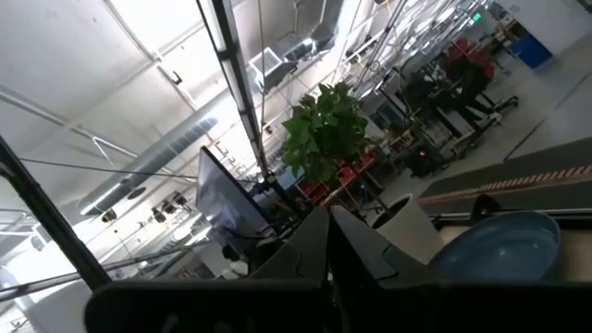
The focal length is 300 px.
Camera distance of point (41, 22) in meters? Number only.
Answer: 2.05
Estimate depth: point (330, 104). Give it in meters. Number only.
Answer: 0.64
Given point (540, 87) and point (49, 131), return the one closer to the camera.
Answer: point (49, 131)
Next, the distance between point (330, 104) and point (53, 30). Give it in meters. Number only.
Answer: 2.55
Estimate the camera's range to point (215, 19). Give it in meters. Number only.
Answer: 2.25
